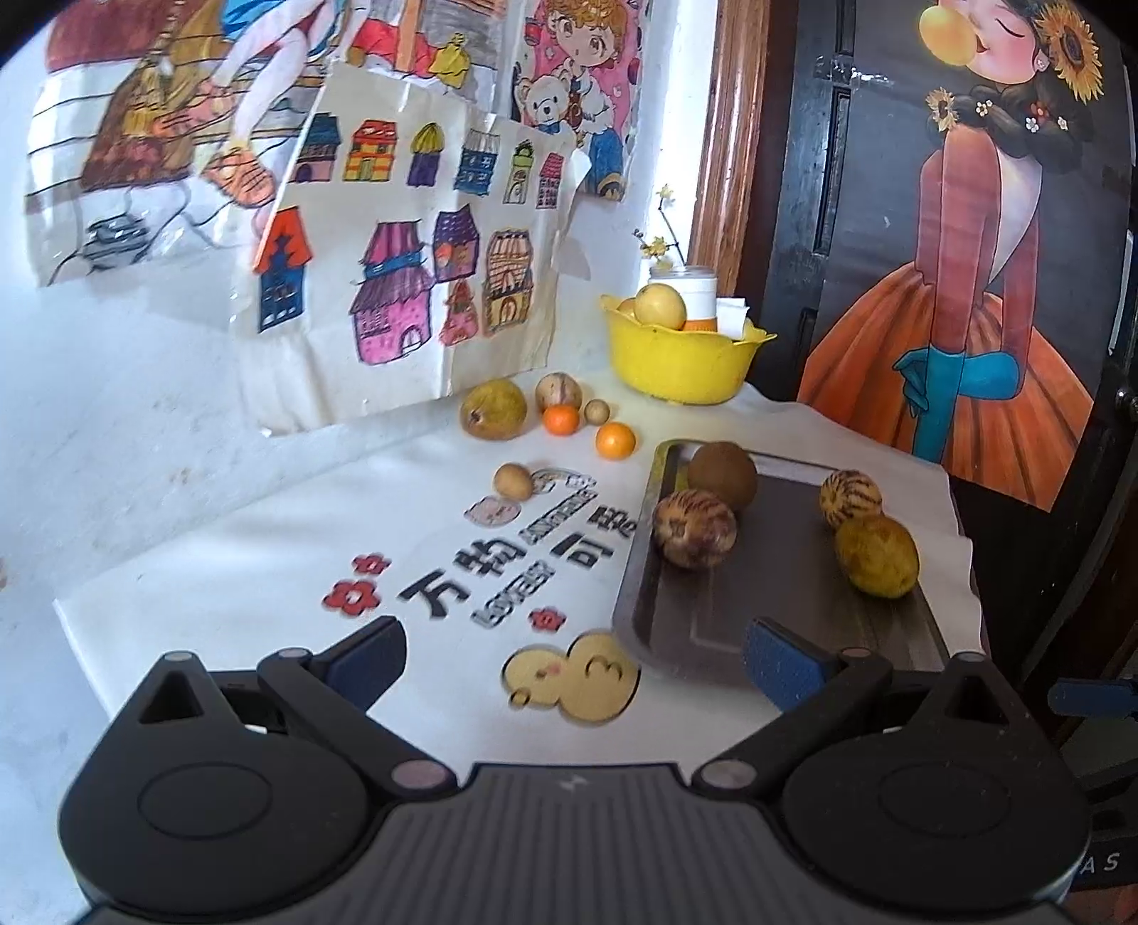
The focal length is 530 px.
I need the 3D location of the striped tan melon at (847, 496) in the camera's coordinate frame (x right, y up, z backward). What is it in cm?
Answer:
(21.2, -0.2, -36.9)
